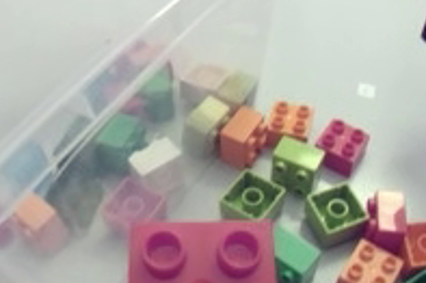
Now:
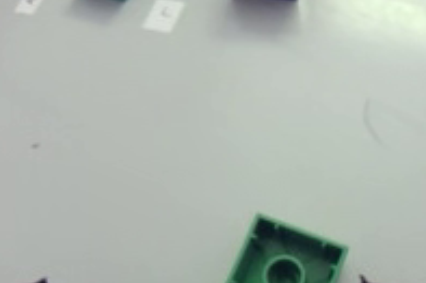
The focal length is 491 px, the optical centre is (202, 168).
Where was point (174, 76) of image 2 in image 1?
out of view
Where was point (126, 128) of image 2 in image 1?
out of view
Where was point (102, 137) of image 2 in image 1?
out of view
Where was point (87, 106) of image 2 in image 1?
out of view
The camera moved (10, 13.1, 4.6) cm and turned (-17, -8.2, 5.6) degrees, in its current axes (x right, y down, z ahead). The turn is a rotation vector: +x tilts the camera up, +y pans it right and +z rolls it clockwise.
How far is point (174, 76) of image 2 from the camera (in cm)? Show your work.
Match in image 1: out of view, so can't triangulate
Depth ≈ 20.9 cm
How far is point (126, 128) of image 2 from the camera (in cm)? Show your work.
Match in image 1: out of view, so can't triangulate
Depth ≈ 20.5 cm
